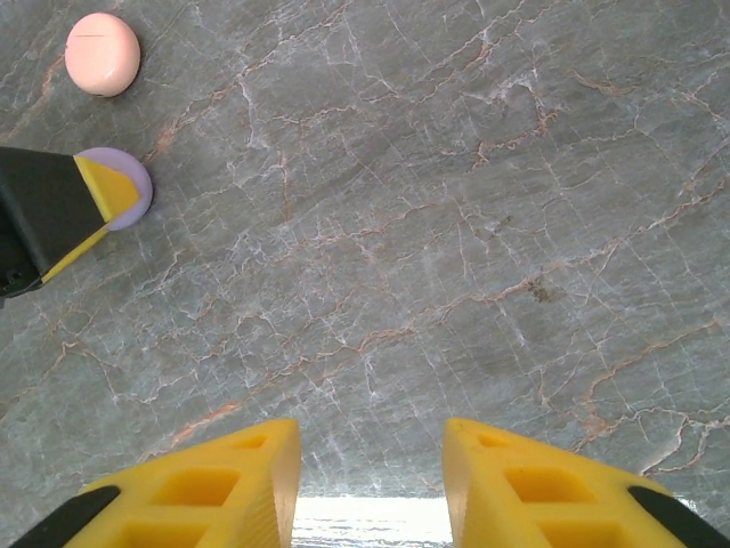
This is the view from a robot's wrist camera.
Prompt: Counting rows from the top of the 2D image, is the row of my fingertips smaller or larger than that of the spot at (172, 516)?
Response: smaller

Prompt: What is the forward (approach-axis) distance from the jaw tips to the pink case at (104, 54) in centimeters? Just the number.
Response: 23.1

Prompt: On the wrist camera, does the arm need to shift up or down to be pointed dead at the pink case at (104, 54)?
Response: up

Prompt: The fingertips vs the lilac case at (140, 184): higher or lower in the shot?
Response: lower

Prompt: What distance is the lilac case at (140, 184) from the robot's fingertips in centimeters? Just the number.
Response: 23.2

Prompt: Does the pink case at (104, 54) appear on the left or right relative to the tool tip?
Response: left

